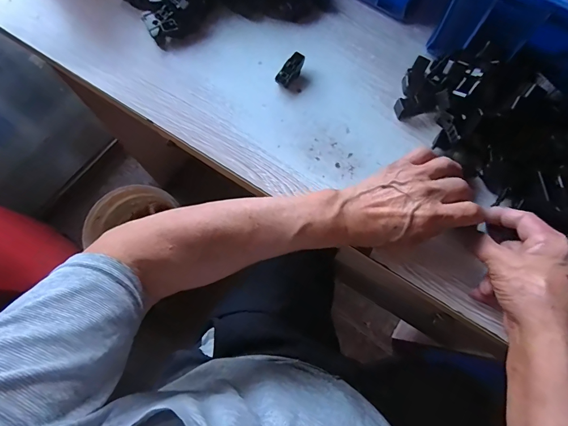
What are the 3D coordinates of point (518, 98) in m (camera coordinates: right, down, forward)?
(0.256, -0.125, 0.376)

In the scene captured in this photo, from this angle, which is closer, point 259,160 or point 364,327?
point 259,160

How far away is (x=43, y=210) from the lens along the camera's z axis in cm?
105.2

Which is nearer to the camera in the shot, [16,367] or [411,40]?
[16,367]

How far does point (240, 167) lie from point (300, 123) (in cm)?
9.7

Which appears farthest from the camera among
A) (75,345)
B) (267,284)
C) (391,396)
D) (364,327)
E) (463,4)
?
(364,327)

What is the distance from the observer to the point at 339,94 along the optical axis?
17.53 inches

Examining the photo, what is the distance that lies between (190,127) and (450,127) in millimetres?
309

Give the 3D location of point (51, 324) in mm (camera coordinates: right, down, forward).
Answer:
(-160, 77, 237)

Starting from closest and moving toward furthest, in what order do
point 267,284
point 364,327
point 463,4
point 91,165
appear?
point 463,4, point 267,284, point 364,327, point 91,165

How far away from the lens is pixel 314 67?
0.454 meters

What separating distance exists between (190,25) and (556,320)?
1.684 feet

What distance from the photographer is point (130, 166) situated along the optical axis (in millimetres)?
1212

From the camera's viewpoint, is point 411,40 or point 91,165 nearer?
point 411,40

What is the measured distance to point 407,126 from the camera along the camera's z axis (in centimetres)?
42.9

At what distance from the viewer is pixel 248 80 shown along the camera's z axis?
0.448 metres

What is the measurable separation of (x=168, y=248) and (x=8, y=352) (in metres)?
0.131

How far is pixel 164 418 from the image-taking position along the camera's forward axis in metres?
0.268

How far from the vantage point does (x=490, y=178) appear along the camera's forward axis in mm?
394

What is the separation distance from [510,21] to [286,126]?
266mm

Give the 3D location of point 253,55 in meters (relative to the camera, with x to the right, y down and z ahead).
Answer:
(-0.040, -0.207, 0.453)

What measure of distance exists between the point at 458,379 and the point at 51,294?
792 mm

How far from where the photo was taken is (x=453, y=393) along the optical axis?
0.742 meters
